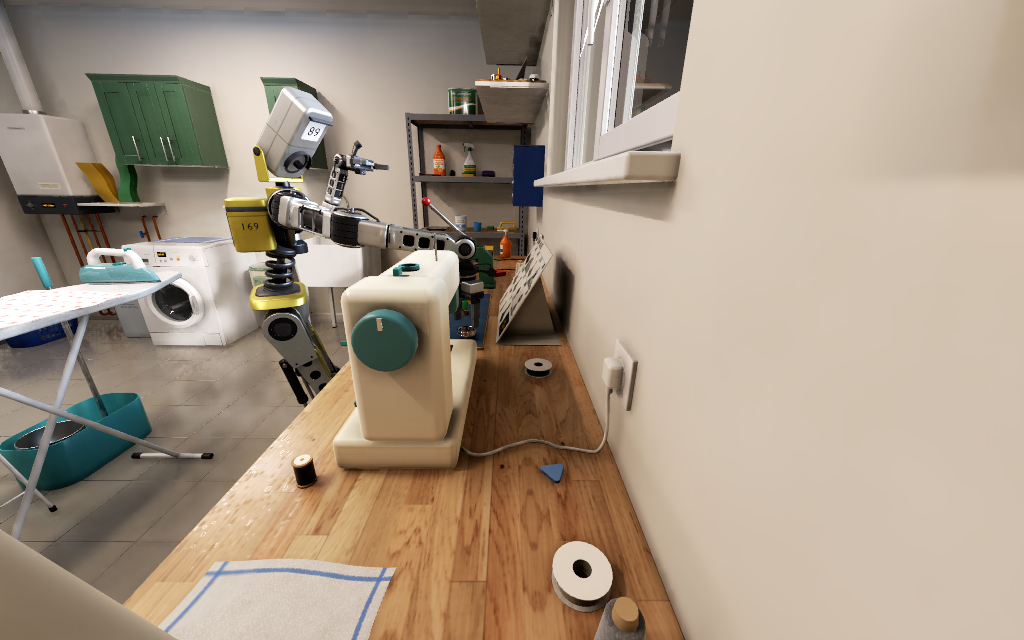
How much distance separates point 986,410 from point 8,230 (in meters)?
5.350

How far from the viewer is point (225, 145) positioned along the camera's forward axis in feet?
10.000

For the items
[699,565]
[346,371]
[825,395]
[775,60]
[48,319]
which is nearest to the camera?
[825,395]

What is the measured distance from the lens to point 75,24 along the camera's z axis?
275.1 centimetres

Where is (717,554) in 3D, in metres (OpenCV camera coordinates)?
(0.181, 0.207, 0.316)

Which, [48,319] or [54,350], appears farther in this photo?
[54,350]

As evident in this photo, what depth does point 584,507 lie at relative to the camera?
0.516m

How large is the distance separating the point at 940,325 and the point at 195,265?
3729 mm

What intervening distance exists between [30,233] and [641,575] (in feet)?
17.377

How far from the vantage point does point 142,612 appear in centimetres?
38.1

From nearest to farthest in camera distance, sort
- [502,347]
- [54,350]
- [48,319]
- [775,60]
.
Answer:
1. [775,60]
2. [502,347]
3. [48,319]
4. [54,350]

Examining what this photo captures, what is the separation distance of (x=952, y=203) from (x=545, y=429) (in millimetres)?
602

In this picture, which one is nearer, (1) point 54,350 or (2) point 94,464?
(2) point 94,464

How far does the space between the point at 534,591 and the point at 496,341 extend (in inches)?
27.19

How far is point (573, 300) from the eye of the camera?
1.013 metres

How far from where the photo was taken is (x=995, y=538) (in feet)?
0.450

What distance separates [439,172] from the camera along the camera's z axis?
3.061 m

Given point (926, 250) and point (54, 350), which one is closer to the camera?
point (926, 250)

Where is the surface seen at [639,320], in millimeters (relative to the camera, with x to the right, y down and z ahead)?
(181, 1, 508)

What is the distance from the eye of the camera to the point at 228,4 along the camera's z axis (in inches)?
104.11

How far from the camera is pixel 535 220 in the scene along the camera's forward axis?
243.7 centimetres

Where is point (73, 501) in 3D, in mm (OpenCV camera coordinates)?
(-1879, 778, 1537)

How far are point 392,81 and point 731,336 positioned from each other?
3.443 metres
